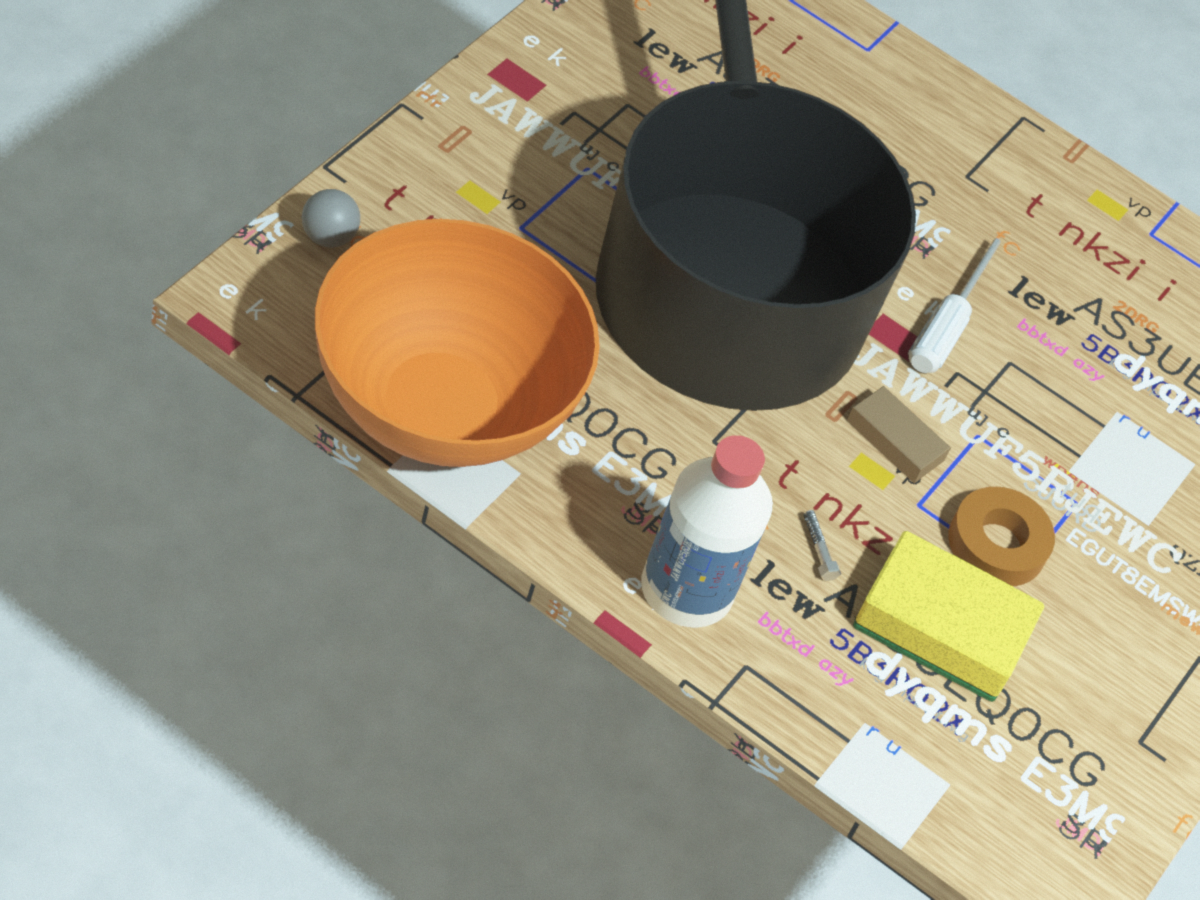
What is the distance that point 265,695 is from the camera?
7.289 ft

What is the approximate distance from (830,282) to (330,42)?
1045 millimetres

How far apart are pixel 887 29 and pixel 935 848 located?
710 mm

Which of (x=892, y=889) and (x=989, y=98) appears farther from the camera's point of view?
(x=892, y=889)

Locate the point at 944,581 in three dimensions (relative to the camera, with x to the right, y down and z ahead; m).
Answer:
(0.221, 0.084, 1.634)

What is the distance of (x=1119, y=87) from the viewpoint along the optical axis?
9.492ft

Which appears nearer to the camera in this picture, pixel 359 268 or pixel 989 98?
pixel 359 268

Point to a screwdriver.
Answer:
(946, 323)

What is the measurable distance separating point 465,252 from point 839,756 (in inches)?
16.32

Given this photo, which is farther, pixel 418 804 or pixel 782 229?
pixel 418 804

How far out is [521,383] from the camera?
1.693 m

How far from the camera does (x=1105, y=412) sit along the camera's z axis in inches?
70.51

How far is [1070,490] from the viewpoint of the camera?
1743 millimetres

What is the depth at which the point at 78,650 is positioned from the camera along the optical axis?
2212mm

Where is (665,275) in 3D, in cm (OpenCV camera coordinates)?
(4.2, -11.3, 165.5)

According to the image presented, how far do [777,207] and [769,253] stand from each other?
0.044m

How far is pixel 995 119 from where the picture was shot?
1.944 m

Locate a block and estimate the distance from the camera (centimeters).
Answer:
(898, 434), 172.0 centimeters

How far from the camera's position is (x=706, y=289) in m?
1.640
